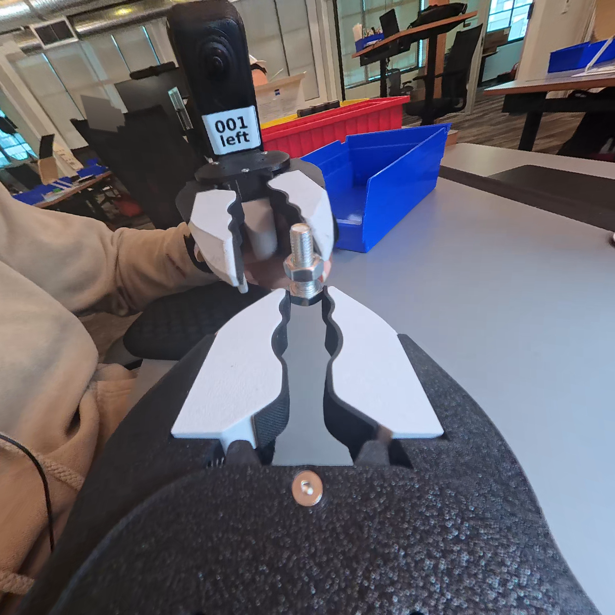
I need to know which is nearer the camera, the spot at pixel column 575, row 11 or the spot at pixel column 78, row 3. the spot at pixel column 575, row 11
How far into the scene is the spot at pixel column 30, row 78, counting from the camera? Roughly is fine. 15 feet
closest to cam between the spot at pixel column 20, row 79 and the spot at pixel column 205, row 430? the spot at pixel column 205, row 430
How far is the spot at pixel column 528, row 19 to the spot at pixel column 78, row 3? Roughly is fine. 21 feet
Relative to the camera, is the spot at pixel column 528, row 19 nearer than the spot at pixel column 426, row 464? nope
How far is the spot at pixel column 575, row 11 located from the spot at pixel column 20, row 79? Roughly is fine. 28 feet
